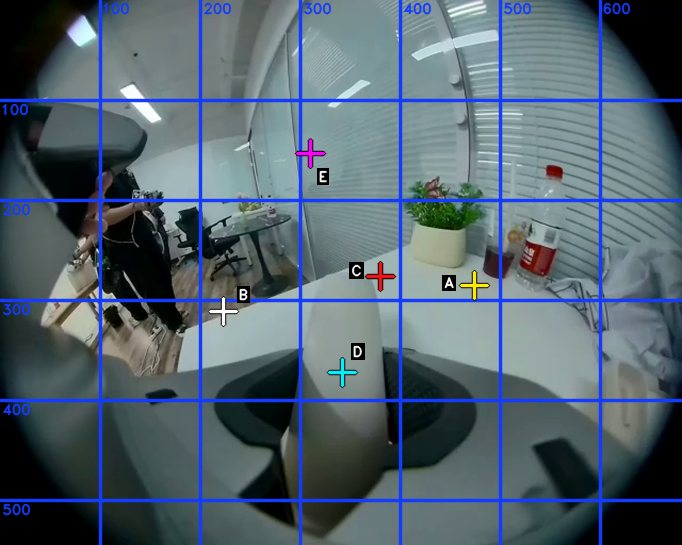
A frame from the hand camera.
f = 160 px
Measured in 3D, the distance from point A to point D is 27.7 centimeters.
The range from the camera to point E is 85.3 centimeters.
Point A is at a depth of 23.4 centimeters.
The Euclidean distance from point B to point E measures 163.8 centimeters.
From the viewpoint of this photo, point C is 28.9 centimeters away.
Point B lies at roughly 140.8 centimeters from the camera.
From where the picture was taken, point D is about 9.0 centimeters away.
